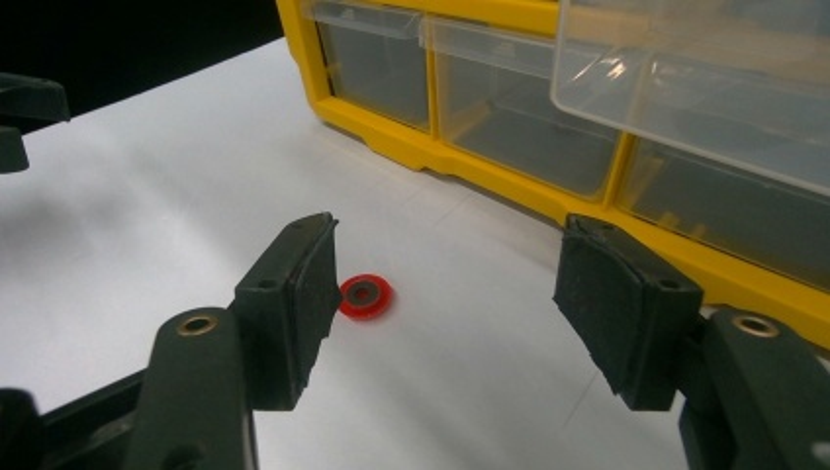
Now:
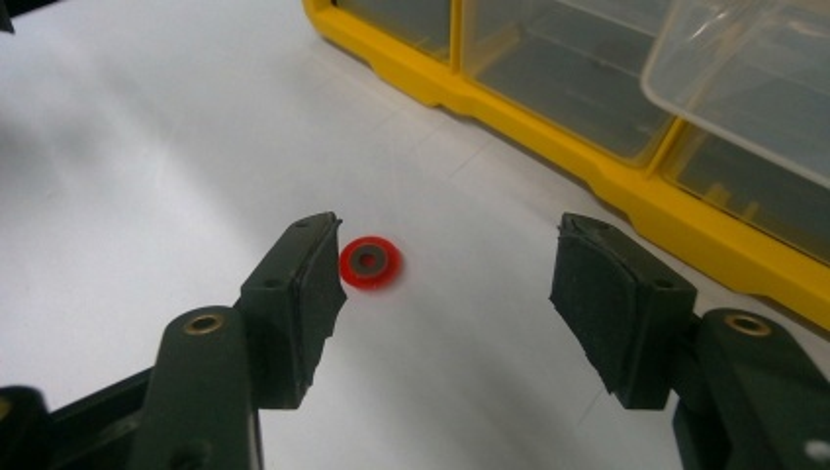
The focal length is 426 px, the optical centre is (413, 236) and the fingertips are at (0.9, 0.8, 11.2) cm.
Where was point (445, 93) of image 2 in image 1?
[428, 156]
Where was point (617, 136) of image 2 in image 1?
[576, 178]
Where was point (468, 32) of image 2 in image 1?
[444, 105]
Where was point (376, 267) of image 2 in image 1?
[370, 299]
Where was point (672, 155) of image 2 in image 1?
[622, 188]
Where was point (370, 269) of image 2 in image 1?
[365, 301]
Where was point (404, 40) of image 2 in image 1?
[392, 117]
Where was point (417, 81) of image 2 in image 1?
[404, 148]
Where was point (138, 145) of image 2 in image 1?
[158, 213]
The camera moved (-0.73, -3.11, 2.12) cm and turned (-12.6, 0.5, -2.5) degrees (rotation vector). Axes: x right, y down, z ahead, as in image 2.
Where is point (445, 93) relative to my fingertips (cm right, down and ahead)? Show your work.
In image 1: (428, 156)
Lens distortion: small
Corrected for the turn = (428, 156) rotated by (12.6, -0.5, 2.5) degrees = (431, 54)
Parallax in y = 54 − 93 = -39 px
Pixels from centre = 54 − 236 = -182 px
Depth = (focal length × move down − pixels from centre × move ahead) ÷ parallax = (426 × (-3.11) − (-182) × 2.12) ÷ (-39) = (-1324.86 − (-385.84)) ÷ (-39) = -939.02 ÷ (-39) = 24.1 cm
Right of the camera = (x − centre x) × depth ÷ focal length = (445 − 413) × 24.1 ÷ 426 = 1.8 cm
Down from the camera = (y − centre y) × depth ÷ focal length = (93 − 236) × 24.1 ÷ 426 = -8.1 cm
Offset = (right, down, depth) − fingertips = (1.8, -8.1, 24.1) − (0.9, 0.8, 11.2) = (0.9, -8.9, 12.9) cm
Between the fingers? no
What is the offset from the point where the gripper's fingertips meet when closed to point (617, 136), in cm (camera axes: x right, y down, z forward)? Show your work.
In image 1: (576, 178)
Lens distortion: small
Corrected for the turn = (576, 178) rotated by (12.6, -0.5, 2.5) degrees = (585, 86)
Parallax in y = 86 − 136 = -50 px
Pixels from centre = 86 − 236 = -150 px
Depth = (focal length × move down − pixels from centre × move ahead) ÷ parallax = (426 × (-3.11) − (-150) × 2.12) ÷ (-50) = (-1324.86 − (-318)) ÷ (-50) = -1006.86 ÷ (-50) = 20.1 cm
Right of the camera = (x − centre x) × depth ÷ focal length = (617 − 413) × 20.1 ÷ 426 = 9.6 cm
Down from the camera = (y − centre y) × depth ÷ focal length = (136 − 236) × 20.1 ÷ 426 = -4.7 cm
Offset = (right, down, depth) − fingertips = (9.6, -4.7, 20.1) − (0.9, 0.8, 11.2) = (8.7, -5.5, 8.9) cm
Between the fingers? no
